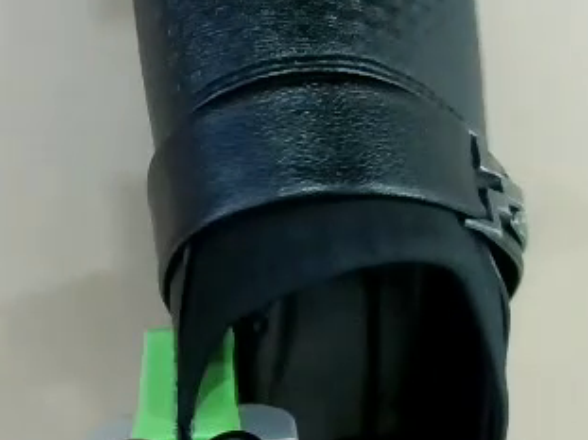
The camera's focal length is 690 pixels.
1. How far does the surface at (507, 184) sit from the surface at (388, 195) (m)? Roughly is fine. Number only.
0.04
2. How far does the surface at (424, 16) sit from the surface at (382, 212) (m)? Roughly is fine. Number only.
0.05
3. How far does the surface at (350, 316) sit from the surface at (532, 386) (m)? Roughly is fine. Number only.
0.14
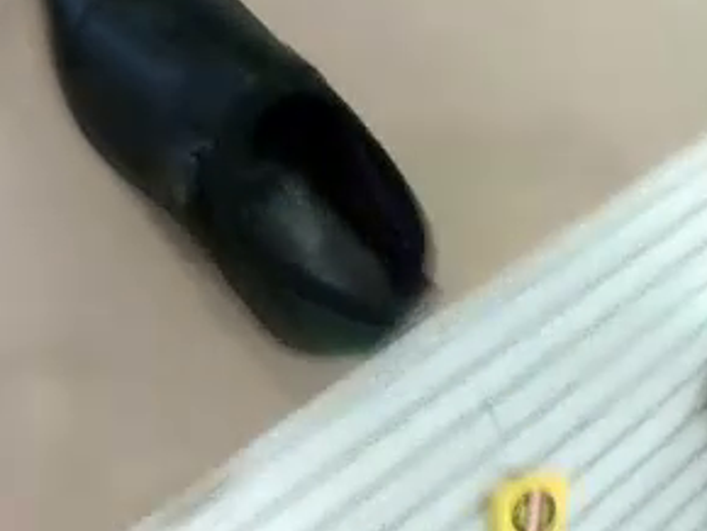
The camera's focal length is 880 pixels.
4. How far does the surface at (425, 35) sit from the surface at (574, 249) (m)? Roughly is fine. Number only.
0.25
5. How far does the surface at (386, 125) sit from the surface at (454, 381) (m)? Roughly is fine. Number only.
0.23
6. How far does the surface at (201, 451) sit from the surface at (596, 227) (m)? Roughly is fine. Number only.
0.40
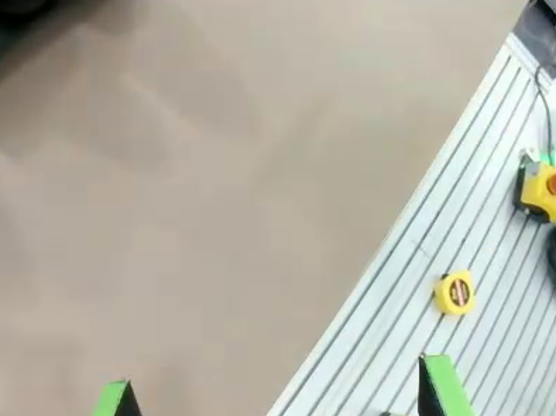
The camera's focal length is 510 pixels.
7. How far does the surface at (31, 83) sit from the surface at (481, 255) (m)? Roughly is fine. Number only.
0.66
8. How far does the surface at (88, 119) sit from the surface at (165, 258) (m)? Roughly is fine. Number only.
0.14
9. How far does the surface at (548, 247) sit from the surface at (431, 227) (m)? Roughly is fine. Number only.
0.26
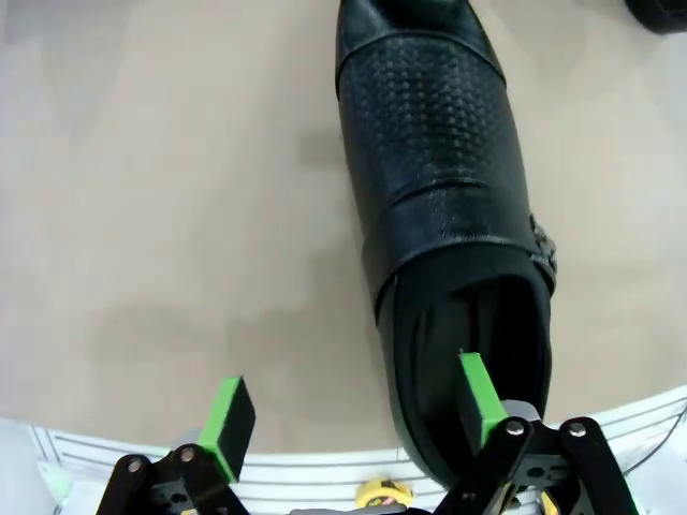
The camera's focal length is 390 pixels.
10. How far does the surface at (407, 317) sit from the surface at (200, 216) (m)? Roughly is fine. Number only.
0.14
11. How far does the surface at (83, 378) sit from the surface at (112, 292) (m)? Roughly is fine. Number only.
0.08
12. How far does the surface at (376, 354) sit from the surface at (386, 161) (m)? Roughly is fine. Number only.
0.12
